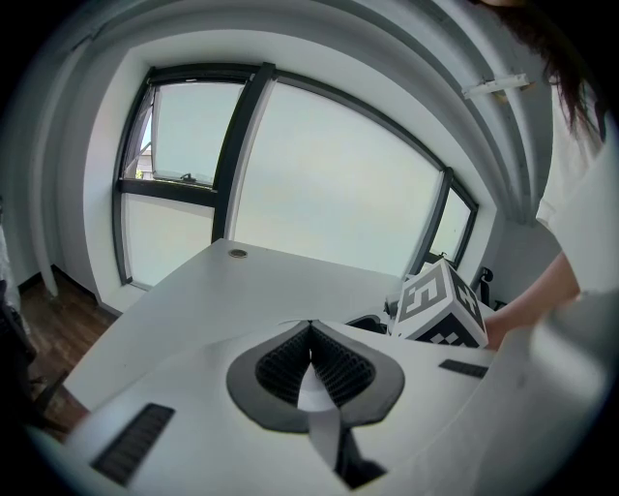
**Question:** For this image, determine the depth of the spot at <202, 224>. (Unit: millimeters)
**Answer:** That's 784 millimeters.

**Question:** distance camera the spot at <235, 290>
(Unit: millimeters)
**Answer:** 290 millimeters from the camera.

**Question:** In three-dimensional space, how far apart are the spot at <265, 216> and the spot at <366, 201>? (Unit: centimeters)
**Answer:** It comes to 70.2 centimeters.

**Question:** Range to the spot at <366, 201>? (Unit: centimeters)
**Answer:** About 98.2 centimeters from the camera.

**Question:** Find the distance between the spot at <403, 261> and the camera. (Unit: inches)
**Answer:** Estimated at 49.4 inches.

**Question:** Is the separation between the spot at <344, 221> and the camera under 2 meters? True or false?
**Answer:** True.

